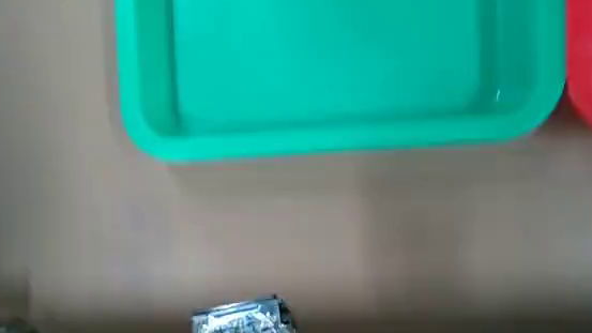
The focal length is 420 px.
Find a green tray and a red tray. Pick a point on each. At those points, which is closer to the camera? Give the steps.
Green tray: at (263, 60), depth: about 28.1 cm
Red tray: at (591, 2), depth: about 22.8 cm
Comparison: 22.8 < 28.1
Closer to the camera: red tray
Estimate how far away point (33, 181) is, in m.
0.312
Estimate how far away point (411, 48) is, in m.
0.266
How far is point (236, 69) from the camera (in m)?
0.284
